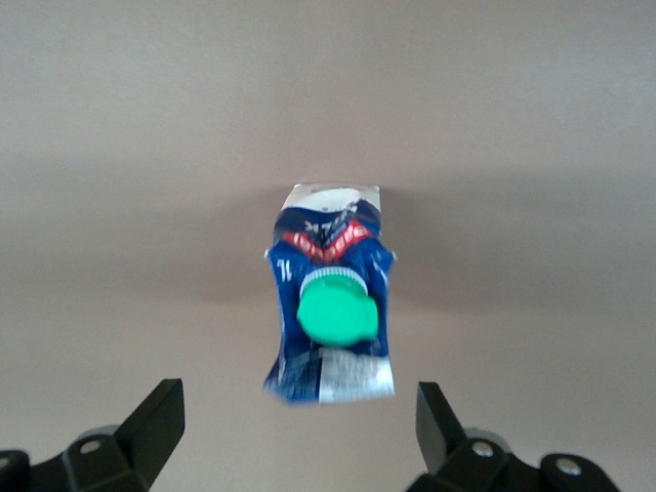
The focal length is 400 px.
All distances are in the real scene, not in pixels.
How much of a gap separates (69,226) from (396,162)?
0.308 m

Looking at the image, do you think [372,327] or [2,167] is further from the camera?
[2,167]

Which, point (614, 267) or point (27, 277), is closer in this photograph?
point (614, 267)

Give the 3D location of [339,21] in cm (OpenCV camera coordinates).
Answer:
(0.7, -17.7, 30.7)

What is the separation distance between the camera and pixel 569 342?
0.386 m

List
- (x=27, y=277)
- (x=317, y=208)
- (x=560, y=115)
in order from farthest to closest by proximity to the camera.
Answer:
1. (x=27, y=277)
2. (x=560, y=115)
3. (x=317, y=208)

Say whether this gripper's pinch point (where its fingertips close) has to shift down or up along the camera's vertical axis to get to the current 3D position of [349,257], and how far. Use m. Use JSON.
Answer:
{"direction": "up", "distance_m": 0.055}

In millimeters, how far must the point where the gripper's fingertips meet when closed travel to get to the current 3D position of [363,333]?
36

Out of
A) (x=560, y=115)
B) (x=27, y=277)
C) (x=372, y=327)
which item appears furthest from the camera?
(x=27, y=277)

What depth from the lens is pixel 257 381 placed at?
416mm

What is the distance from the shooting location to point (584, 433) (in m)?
0.419

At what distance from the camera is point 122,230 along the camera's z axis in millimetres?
369

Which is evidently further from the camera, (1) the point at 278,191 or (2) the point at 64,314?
(2) the point at 64,314

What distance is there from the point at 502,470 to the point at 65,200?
15.87 inches

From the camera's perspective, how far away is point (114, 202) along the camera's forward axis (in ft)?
1.184

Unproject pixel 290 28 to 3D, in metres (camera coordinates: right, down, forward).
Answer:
(-0.032, -0.173, 0.310)

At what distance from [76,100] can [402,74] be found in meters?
0.275

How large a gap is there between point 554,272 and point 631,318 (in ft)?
0.308

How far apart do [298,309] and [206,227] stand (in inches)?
8.58

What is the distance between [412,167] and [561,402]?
0.293 m

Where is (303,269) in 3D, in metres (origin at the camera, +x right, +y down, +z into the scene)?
(-0.012, 0.010, 0.181)

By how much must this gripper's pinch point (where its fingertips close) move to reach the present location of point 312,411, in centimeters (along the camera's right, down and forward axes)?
(-0.9, 11.7, 26.2)

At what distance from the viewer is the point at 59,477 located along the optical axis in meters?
0.099

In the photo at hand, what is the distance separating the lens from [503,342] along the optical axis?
0.389 meters

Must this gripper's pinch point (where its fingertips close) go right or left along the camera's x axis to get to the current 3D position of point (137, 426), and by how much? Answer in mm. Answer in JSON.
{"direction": "left", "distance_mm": 46}

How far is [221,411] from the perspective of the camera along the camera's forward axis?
431 millimetres

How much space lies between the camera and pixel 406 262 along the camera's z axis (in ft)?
1.204
